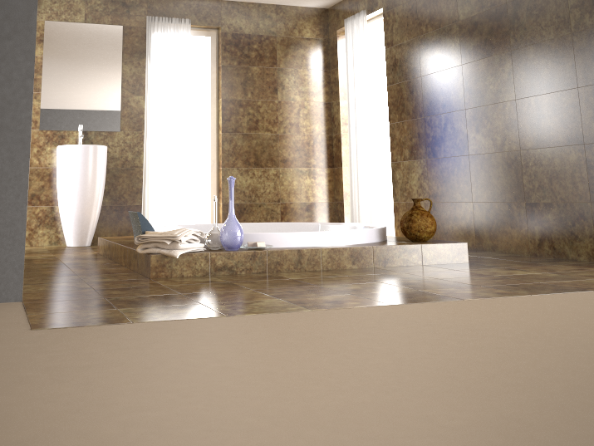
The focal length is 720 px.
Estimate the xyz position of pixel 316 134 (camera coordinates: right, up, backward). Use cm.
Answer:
(21, 95, -783)

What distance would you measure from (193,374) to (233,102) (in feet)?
19.1

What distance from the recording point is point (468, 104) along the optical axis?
18.6 ft

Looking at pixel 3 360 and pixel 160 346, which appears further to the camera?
pixel 160 346

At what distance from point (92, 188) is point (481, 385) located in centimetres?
529

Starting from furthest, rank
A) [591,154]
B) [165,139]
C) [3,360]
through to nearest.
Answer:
[165,139]
[591,154]
[3,360]

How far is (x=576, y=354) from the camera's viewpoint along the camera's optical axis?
210 cm

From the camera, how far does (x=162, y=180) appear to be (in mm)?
7129

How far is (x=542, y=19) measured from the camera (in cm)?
484

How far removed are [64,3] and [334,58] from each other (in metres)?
2.94

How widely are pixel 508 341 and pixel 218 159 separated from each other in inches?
217

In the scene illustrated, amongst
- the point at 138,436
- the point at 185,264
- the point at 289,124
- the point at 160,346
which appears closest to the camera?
the point at 138,436

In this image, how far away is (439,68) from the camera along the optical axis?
5.99 metres

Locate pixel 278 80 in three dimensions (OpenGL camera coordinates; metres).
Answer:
(-0.19, 1.50, -7.64)

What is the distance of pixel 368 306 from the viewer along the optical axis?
294 cm

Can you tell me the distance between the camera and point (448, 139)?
5.96 m

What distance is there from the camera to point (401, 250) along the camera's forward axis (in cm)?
454

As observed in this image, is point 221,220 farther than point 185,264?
Yes

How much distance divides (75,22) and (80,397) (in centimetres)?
586

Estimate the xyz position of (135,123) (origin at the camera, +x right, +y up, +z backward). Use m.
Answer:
(-1.60, 0.96, -7.05)

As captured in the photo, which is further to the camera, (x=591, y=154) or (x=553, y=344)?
(x=591, y=154)

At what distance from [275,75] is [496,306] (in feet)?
16.8

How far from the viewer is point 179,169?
721 centimetres
